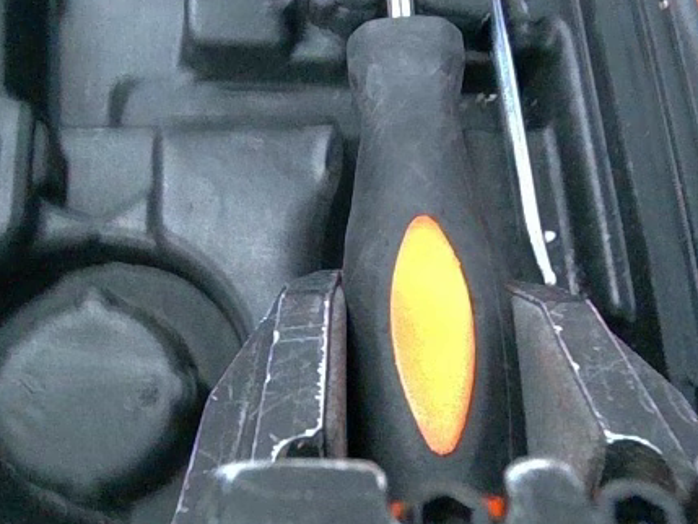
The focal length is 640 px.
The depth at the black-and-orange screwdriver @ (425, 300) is 0.085m.
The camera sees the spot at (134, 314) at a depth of 0.101m.
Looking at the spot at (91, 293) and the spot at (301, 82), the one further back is the spot at (301, 82).
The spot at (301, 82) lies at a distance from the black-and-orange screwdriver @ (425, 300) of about 0.064m.
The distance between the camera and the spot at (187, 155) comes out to 0.114m.
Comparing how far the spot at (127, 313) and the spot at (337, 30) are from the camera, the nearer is the spot at (127, 313).
